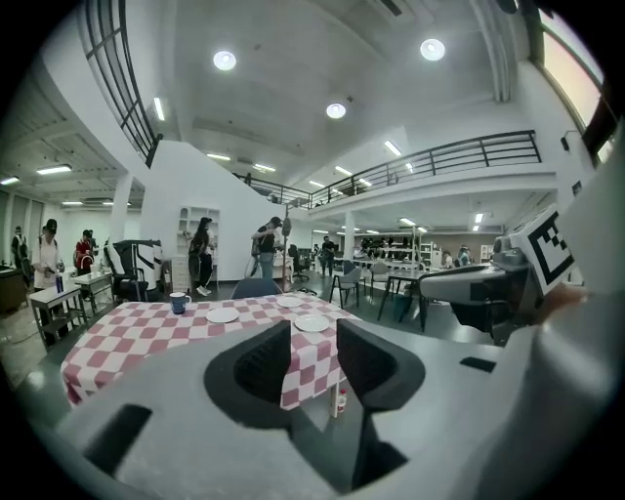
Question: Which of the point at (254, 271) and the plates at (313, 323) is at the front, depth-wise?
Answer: plates at (313, 323)

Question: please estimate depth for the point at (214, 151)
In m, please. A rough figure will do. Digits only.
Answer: 6.07

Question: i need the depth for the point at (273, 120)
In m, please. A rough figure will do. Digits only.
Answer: 4.51

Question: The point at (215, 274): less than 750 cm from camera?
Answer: Yep

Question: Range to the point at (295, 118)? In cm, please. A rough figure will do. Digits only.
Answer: 441

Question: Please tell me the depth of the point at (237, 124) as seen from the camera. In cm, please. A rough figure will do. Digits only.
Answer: 457

